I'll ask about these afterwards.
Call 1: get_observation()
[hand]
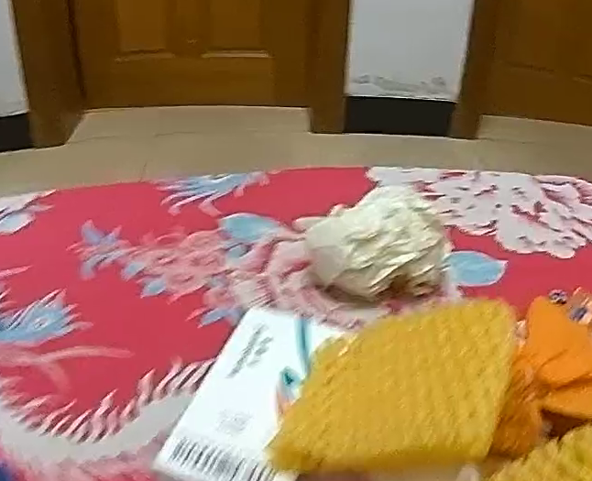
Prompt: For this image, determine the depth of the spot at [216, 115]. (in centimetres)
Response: 184.5

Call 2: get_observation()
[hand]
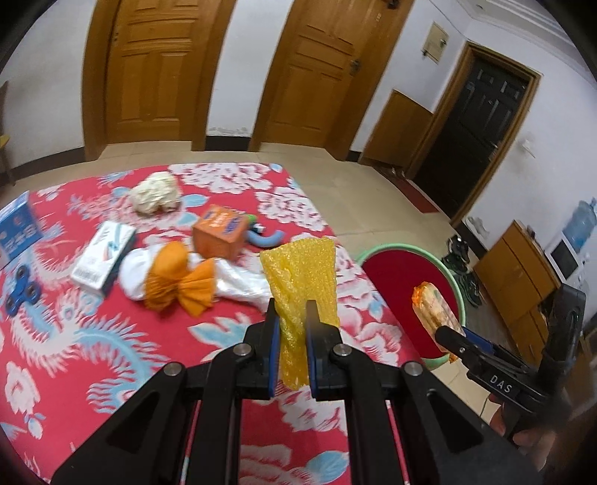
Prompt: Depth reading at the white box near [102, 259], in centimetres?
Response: 17.6

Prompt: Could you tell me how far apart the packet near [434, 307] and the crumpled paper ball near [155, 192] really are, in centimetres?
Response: 34.0

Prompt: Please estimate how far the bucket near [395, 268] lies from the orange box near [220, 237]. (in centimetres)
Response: 37.3

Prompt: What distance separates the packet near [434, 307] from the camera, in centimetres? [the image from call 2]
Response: 18.8

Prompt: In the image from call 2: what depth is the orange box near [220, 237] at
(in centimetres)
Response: 21.4

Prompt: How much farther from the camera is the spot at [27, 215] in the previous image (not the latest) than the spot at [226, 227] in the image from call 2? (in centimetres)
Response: 12.4

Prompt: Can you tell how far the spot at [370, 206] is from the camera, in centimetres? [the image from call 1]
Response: 27.1

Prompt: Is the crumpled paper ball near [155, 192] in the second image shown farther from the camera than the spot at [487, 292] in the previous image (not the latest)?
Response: No.

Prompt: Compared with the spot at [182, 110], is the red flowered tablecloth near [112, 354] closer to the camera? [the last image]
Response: Yes.

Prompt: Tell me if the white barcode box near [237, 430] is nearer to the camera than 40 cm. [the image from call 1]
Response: Yes.

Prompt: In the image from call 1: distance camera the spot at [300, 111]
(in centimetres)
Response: 189.2

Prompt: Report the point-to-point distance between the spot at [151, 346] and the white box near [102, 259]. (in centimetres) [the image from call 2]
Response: 10.6

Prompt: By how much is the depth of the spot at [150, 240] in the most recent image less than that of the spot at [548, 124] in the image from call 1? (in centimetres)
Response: 173.2

